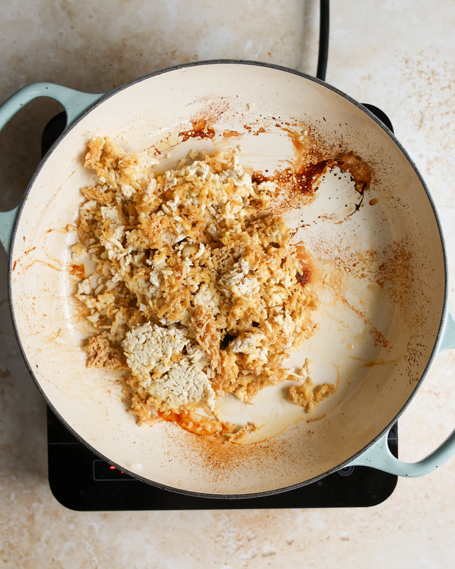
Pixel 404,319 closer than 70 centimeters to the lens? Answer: Yes
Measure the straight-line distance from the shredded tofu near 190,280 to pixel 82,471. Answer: Approximately 16.0 centimeters
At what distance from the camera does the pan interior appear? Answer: Approximately 39.7 centimeters
